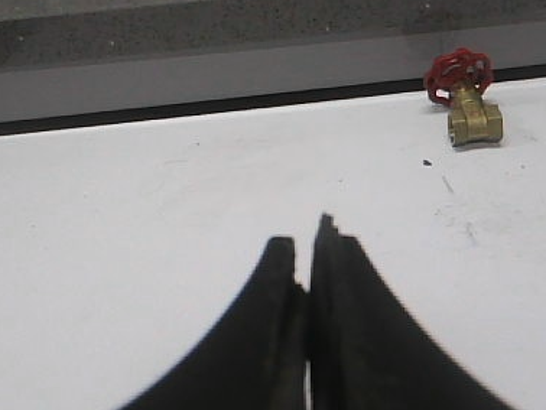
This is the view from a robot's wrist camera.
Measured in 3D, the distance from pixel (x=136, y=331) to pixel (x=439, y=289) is 15.6 centimetres.
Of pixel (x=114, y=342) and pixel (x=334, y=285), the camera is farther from pixel (x=114, y=342).
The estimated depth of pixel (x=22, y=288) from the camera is 41.9 centimetres.
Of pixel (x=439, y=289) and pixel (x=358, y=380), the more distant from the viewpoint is pixel (x=439, y=289).
